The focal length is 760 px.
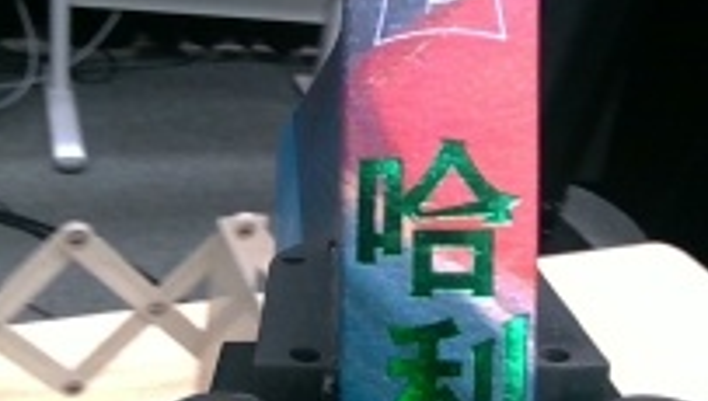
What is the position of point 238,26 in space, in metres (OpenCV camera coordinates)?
(-0.363, -0.543, 2.409)

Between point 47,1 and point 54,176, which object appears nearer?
point 54,176

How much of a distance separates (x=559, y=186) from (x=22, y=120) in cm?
130.9

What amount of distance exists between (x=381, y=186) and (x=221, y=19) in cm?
240.4

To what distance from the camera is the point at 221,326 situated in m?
0.352

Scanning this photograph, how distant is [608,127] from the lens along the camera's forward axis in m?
1.792

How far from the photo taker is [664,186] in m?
1.636

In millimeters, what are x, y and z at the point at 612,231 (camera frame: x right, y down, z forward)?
(612, 77, 1818)

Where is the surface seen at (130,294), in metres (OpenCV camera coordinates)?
(-0.104, 0.044, 0.346)

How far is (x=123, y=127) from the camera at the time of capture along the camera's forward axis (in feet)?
6.325

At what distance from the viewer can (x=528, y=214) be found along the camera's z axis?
6.9 centimetres

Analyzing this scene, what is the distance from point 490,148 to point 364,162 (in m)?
0.012

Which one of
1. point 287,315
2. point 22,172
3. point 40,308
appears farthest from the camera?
point 22,172

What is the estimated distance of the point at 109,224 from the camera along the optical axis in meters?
1.574

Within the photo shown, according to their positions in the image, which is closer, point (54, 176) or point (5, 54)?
point (54, 176)

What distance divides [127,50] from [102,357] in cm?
204.6

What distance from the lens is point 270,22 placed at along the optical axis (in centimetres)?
243.7

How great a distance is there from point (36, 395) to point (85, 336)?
54mm

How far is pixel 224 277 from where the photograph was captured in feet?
1.102

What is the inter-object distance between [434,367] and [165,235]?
157.2 cm

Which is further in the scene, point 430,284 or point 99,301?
point 99,301

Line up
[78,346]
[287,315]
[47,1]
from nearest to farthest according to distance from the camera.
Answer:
1. [287,315]
2. [78,346]
3. [47,1]

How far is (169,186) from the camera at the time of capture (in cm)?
175.0
